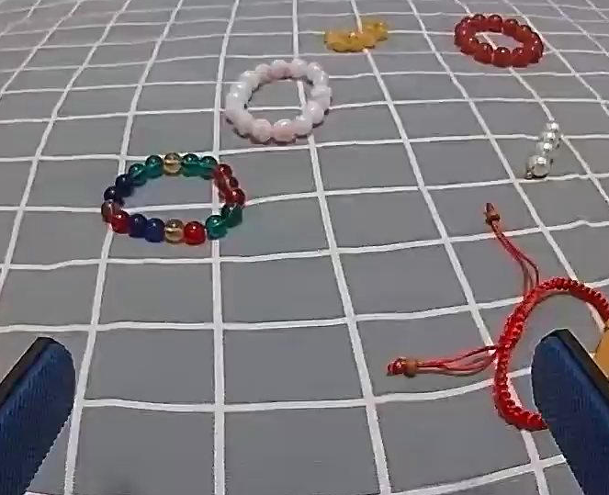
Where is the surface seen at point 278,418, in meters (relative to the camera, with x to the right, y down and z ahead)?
(-0.008, 0.057, 0.182)

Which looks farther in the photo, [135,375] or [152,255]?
[152,255]

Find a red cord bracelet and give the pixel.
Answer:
(527, 347)

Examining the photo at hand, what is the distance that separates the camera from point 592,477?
3.36 inches

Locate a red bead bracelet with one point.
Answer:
[499,39]

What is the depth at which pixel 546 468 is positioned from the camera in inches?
6.40

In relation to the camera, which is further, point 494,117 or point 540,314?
point 494,117

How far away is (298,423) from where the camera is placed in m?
0.181

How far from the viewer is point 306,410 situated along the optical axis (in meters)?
0.185

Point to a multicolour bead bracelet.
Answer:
(174,198)

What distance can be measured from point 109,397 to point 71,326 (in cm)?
4.1

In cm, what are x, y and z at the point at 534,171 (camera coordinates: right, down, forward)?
(12.0, -3.8, 27.6)

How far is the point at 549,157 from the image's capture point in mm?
284

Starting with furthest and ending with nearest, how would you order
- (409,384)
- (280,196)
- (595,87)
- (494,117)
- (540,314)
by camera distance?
1. (595,87)
2. (494,117)
3. (280,196)
4. (540,314)
5. (409,384)

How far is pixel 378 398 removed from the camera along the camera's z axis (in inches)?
7.39

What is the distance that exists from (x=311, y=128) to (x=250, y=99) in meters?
0.050

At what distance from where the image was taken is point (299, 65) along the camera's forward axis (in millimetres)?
339

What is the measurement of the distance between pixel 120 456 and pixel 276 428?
5.2 centimetres

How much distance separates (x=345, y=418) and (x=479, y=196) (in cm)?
13.6

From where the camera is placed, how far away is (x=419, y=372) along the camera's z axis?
0.196m

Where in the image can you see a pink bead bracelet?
(277, 99)
